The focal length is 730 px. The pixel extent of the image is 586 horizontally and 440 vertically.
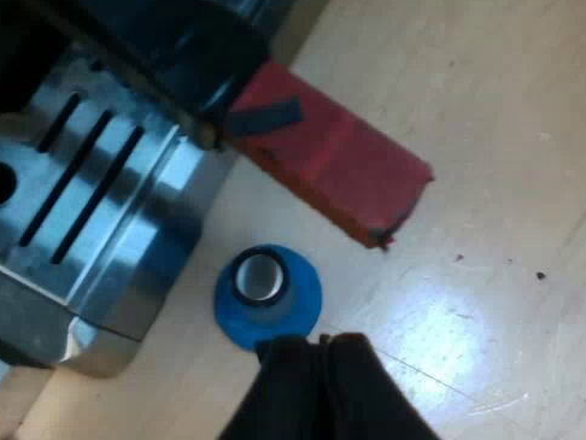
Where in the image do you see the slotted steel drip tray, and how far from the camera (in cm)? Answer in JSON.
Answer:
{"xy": [86, 179], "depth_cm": 30.7}

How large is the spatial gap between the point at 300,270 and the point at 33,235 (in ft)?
0.385

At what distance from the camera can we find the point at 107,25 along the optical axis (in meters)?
0.169

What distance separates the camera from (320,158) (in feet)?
0.528

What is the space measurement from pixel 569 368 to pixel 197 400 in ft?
0.569

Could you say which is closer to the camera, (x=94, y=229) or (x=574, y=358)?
(x=94, y=229)

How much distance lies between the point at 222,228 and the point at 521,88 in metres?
0.167

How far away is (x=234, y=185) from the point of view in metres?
0.364

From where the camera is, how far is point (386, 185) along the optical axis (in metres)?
0.158

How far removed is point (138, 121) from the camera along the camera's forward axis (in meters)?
0.313

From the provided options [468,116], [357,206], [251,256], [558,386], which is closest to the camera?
[357,206]

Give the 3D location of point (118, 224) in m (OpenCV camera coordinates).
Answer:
(-0.072, 0.002, 0.303)

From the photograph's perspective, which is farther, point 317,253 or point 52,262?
point 317,253

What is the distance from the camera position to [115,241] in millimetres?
302

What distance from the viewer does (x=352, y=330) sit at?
0.346 metres

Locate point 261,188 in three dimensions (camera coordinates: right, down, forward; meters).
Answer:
(-0.016, -0.016, 0.363)

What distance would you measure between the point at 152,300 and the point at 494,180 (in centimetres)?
17.5

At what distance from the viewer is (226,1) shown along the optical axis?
325mm
